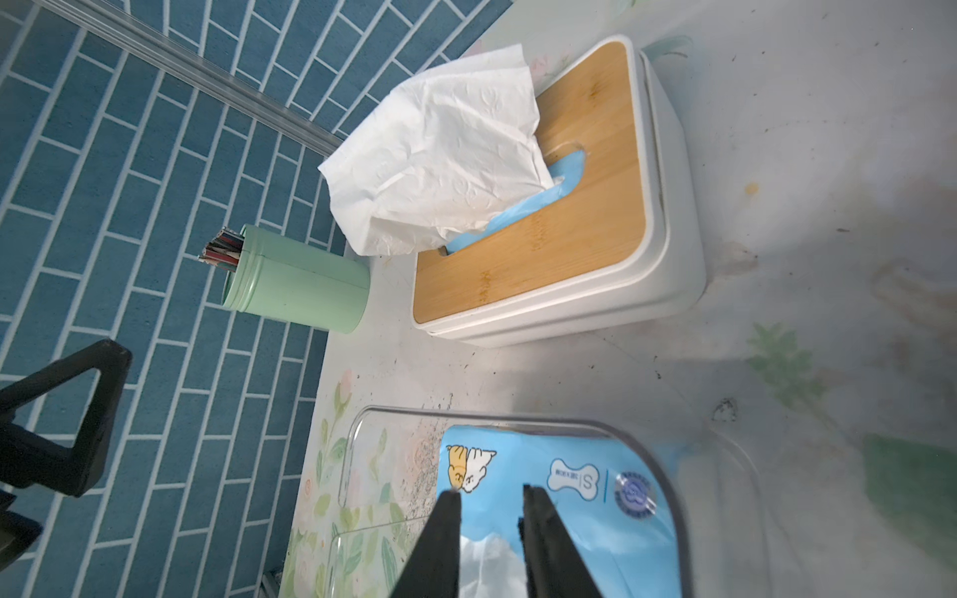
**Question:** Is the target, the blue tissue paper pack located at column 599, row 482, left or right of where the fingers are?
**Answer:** right

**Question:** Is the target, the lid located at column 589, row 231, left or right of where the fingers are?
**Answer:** right

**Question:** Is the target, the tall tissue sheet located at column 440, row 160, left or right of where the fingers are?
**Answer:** left

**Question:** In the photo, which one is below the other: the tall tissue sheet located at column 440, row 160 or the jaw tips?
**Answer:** In the photo, the jaw tips are below the tall tissue sheet located at column 440, row 160.

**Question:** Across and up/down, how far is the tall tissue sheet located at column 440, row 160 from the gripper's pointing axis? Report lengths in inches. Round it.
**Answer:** The sideways and vertical offset from the gripper's axis to the tall tissue sheet located at column 440, row 160 is 1 in to the left and 3 in up.

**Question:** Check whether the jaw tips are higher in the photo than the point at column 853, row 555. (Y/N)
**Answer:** Y.

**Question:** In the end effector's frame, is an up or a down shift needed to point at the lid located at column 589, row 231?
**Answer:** To aim directly at the lid located at column 589, row 231, the end effector must shift, in its own frame, up.

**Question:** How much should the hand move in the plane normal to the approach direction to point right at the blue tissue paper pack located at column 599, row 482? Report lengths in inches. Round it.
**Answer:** Shift 2 in to the right and 1 in down.

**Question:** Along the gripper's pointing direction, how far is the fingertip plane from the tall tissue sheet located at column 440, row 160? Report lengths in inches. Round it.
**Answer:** 5 in or so.

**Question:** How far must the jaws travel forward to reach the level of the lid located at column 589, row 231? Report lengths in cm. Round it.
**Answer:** The lid located at column 589, row 231: 9 cm.

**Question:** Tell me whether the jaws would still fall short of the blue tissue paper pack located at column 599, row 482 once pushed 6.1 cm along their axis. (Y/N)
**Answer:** N

